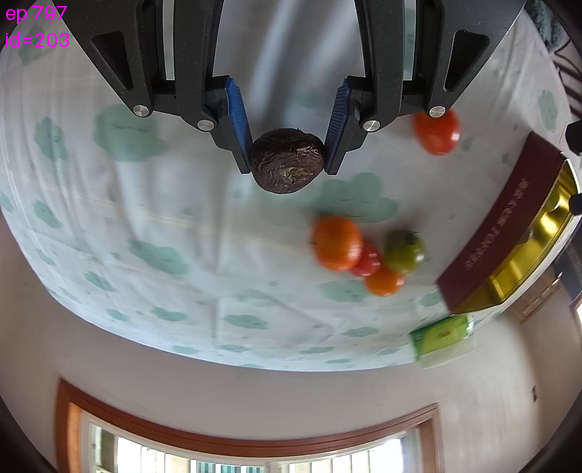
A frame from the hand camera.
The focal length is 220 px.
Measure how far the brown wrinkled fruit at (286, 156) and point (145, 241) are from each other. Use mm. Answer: Taking depth into account, the brown wrinkled fruit at (286, 156) and point (145, 241) are 163 millimeters apart.
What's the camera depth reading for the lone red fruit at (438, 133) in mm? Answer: The estimated depth of the lone red fruit at (438, 133) from the camera is 98 millimeters.
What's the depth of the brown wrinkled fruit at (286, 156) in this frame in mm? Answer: The depth of the brown wrinkled fruit at (286, 156) is 98 millimeters.
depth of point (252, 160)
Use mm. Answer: In this image, the depth of point (252, 160) is roughly 102 millimeters.
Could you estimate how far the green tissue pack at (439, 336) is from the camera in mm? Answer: From where the picture was taken, the green tissue pack at (439, 336) is about 319 millimeters away.
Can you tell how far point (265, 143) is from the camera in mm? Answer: The range from the camera to point (265, 143) is 98 millimeters.
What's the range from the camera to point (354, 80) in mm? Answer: In camera coordinates, point (354, 80) has a depth of 64 millimeters.
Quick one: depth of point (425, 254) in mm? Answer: The range from the camera to point (425, 254) is 204 millimeters.
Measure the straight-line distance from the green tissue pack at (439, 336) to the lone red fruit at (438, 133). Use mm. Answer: The direct distance between the green tissue pack at (439, 336) and the lone red fruit at (438, 133) works out to 397 millimeters.
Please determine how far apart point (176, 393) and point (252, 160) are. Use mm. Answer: The distance of point (176, 393) from point (252, 160) is about 740 millimeters.
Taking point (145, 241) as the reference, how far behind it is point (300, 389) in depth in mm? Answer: The additional distance from the camera to point (300, 389), beyond point (145, 241), is 438 millimeters.
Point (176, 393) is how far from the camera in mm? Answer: Point (176, 393) sits 480 millimeters from the camera.
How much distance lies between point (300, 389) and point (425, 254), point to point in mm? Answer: The Euclidean distance from point (300, 389) to point (425, 254) measures 679 millimeters.
